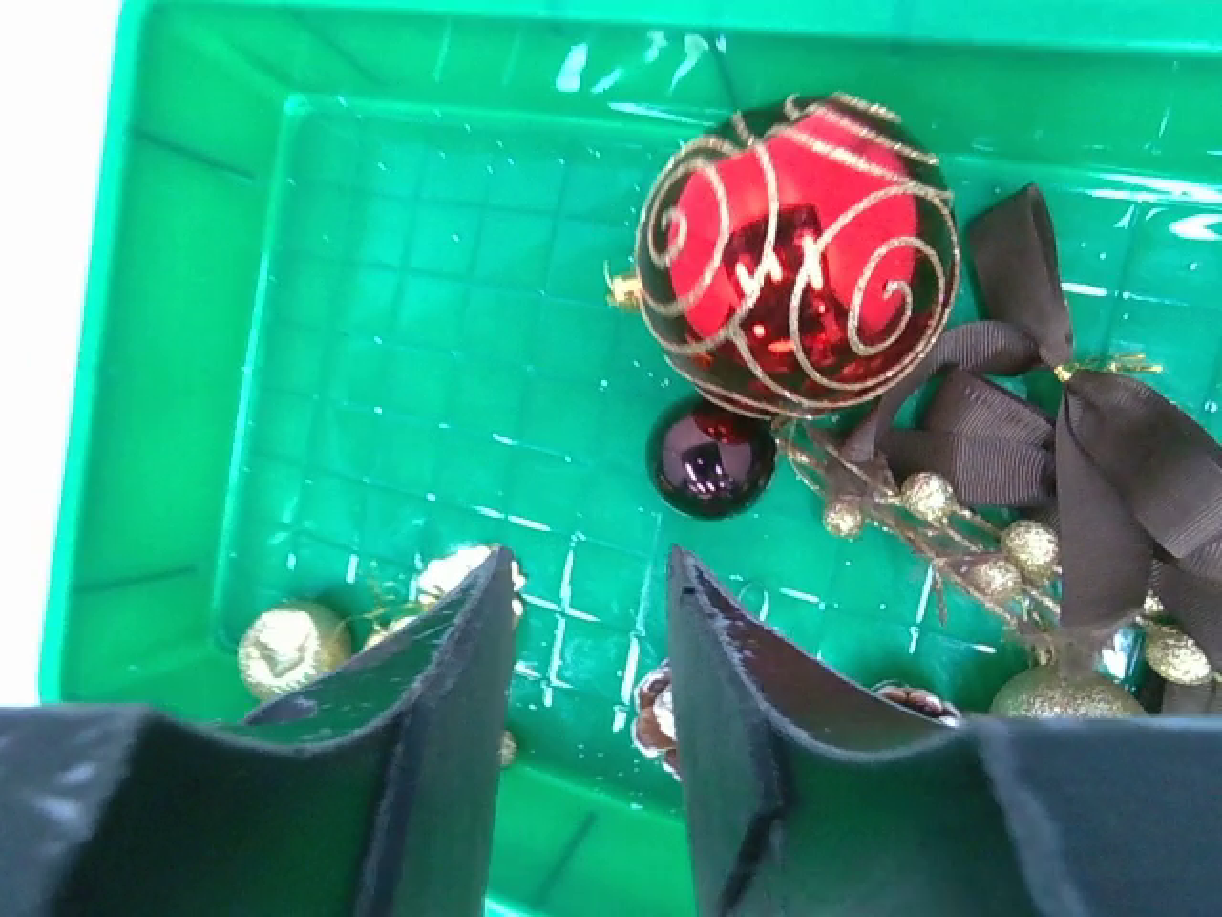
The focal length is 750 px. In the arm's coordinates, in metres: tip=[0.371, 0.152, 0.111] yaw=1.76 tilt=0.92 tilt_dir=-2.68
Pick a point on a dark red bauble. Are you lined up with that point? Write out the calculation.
Dark red bauble: pixel (711, 457)
Going straight down, the gripper lands at: (691, 530)
Gap right in the picture ≈ 0.015 m
Gap up in the picture ≈ 0.023 m
Picture right, in the arm's axes = (cos(yaw), sin(yaw)) = (cos(1.76), sin(1.76)) = (-0.188, 0.982)
Picture up, in the arm's axes = (-sin(yaw), cos(yaw)) = (-0.982, -0.188)
Move = gap right × picture right + gap up × picture up = 0.015 × (-0.188, 0.982) + 0.023 × (-0.982, -0.188) = (-0.025, 0.010) m
New position = tip + move = (0.371, 0.152) + (-0.025, 0.010) = (0.346, 0.162) m
Length of the move = √((-0.025)² + 0.010²) = 0.027 m
Lined up (within 0.02 m)? 0.027 ≥ 0.02, so no
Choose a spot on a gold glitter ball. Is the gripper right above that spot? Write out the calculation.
Gold glitter ball: pixel (298, 640)
Going straight down, the gripper lands at: (691, 530)
Gap right in the picture ≈ -0.129 m
Gap up in the picture ≈ -0.039 m
Picture right, in the arm's axes = (cos(yaw), sin(yaw)) = (cos(1.76), sin(1.76)) = (-0.188, 0.982)
Picture up, in the arm's axes = (-sin(yaw), cos(yaw)) = (-0.982, -0.188)
Move = gap right × picture right + gap up × picture up = -0.129 × (-0.188, 0.982) + (-0.039) × (-0.982, -0.188) = (0.063, -0.119) m
New position = tip + move = (0.371, 0.152) + (0.063, -0.119) = (0.434, 0.033) m
Length of the move = √(0.063² + (-0.119)²) = 0.135 m
Lined up (within 0.02 m)? 0.135 ≥ 0.02, so no
